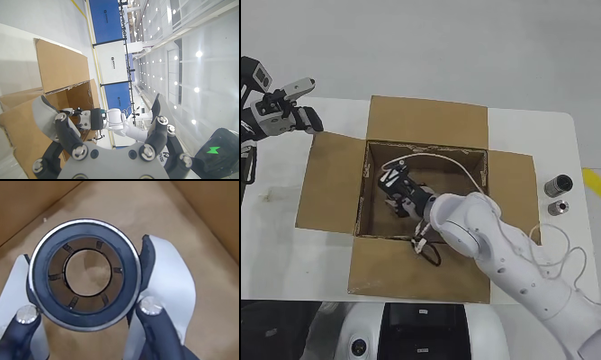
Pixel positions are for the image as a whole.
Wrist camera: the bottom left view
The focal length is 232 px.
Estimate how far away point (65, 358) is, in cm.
21.9
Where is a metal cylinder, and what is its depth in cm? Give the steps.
Location: (41, 276)
Edge pixels: (29, 269), (141, 281)
Size in pixels = sqrt((141 - 29)**2 + (281 - 269)**2) = 113 px
Actual size ~ 4.7 cm
Depth = focal length * actual size / size in pixels = 232 * 4.7 / 113 = 9.6 cm
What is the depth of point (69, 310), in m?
0.098
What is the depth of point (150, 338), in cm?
7.4
